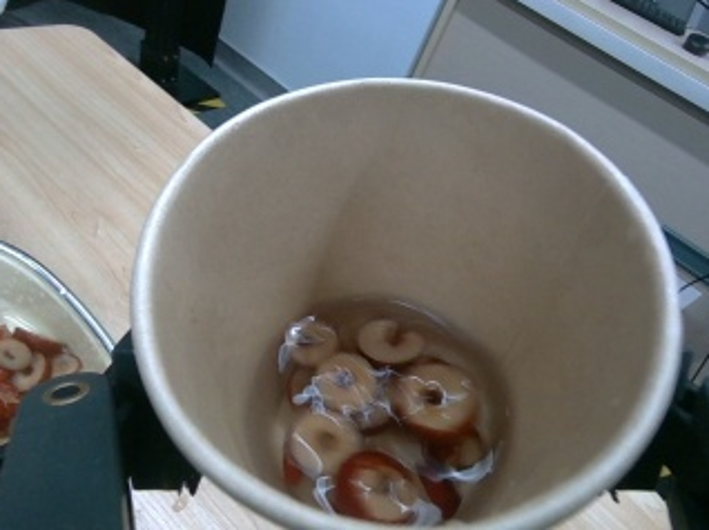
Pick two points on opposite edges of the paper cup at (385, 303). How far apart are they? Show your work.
Actual span: about 7.6 cm
Opposite edges: (132, 303), (676, 303)
Apparent span = 676 - 132 = 544 px
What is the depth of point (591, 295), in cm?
8.6
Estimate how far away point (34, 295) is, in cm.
20.2
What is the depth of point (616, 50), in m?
1.09
